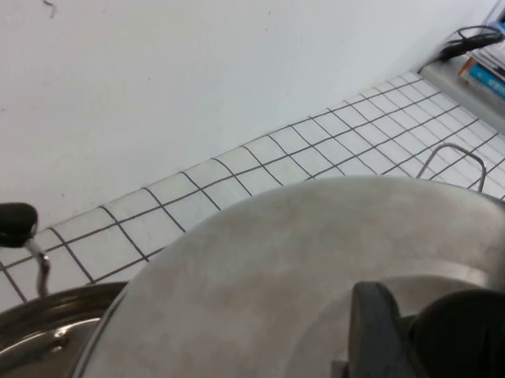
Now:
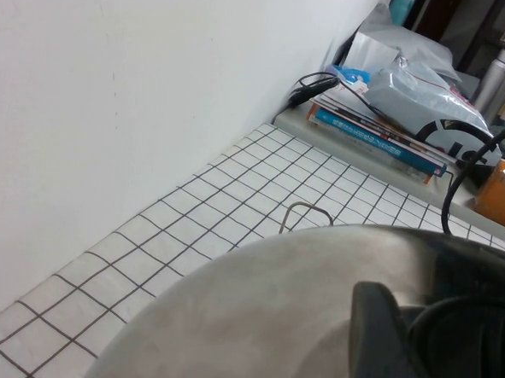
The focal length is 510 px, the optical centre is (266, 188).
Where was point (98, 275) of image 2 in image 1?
[221, 182]
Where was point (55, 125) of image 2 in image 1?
[213, 9]
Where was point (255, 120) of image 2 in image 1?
[400, 66]
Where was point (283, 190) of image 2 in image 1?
[419, 143]
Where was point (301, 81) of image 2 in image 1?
[459, 32]
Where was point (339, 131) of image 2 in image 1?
[493, 94]
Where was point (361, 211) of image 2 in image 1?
[504, 184]
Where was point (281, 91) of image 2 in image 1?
[434, 41]
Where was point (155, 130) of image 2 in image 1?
[303, 45]
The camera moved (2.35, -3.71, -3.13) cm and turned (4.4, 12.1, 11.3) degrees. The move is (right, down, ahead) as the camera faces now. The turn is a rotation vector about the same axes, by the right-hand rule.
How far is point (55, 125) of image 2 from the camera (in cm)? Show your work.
Match in image 1: (213, 9)
Lens distortion: small
With the camera's turn undone = (213, 9) rotated by (-4.4, -12.1, -11.3) degrees = (71, 69)
Disparity in y = 69 − 125 = -56 px
Pixels from centre = 69 − 188 = -119 px
Depth = (focal length × move down − pixels from centre × move ahead) / disparity = (510 × (-3.71) − (-119) × (-3.13)) / (-56) = (-1892.1 − 372.47) / (-56) = -2264.57 / (-56) = 40.4 cm
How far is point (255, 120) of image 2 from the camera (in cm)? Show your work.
Match in image 1: (400, 66)
Lens distortion: small
With the camera's turn undone = (400, 66) rotated by (-4.4, -12.1, -11.3) degrees = (267, 97)
Disparity in y = 97 − 120 = -23 px
Pixels from centre = 97 − 188 = -91 px
Depth = (focal length × move down − pixels from centre × move ahead) / disparity = (510 × (-3.71) − (-91) × (-3.13)) / (-23) = (-1892.1 − 284.83) / (-23) = -2176.93 / (-23) = 94.6 cm
